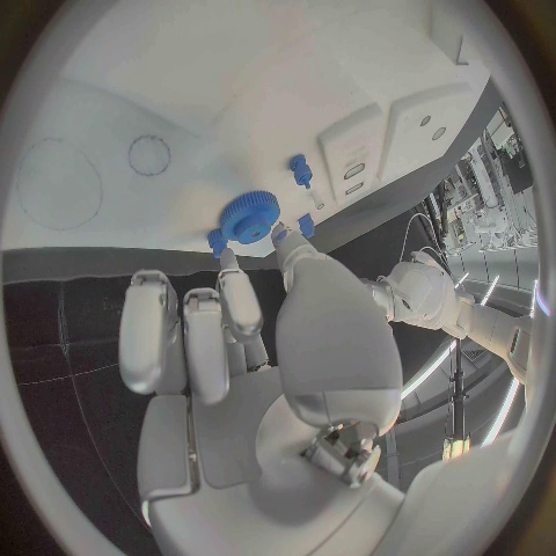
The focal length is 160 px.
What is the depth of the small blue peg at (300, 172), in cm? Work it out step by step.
True span: about 2.3 cm
Edge pixels: (294, 157), (308, 189)
Span in pixels = sqrt((308 - 294)^2 + (189 - 157)^2) = 35 px
Depth = focal length * true span / span in pixels = 160 * 2.3 / 35 = 10.5 cm
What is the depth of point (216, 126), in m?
0.063
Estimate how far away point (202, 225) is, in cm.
13.9
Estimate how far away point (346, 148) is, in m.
0.100
